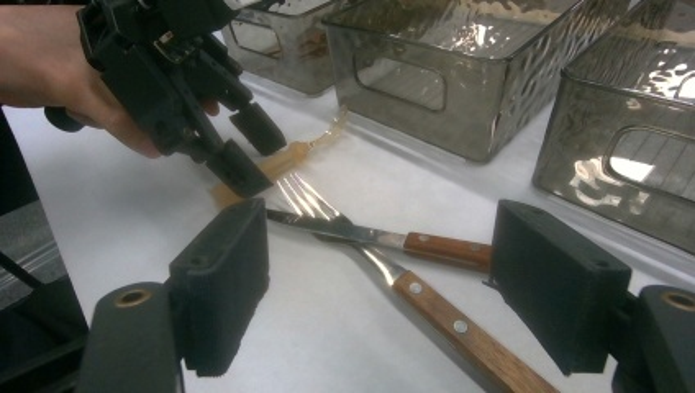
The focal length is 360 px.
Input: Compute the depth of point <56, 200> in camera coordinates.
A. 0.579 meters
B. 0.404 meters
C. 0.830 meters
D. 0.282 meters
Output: D.
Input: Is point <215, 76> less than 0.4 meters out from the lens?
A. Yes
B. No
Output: A.
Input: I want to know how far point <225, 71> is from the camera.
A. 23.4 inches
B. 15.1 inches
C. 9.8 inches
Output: C.
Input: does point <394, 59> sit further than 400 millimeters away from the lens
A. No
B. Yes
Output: A.
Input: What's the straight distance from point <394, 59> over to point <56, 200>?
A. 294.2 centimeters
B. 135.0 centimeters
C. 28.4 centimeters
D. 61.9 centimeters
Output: C.
